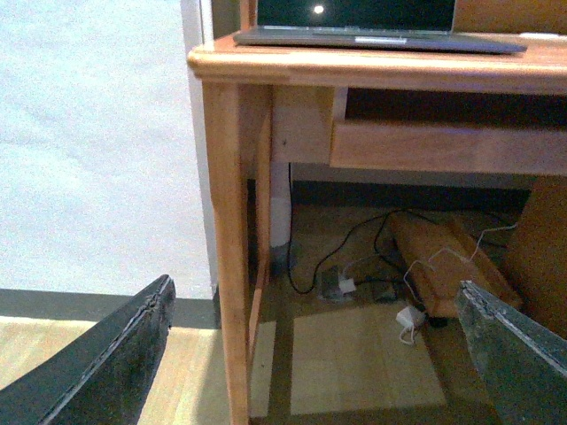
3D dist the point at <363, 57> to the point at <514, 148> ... 184 millimeters
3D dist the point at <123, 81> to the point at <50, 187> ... 295 millimeters
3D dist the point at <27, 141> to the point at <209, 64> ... 561 millimeters
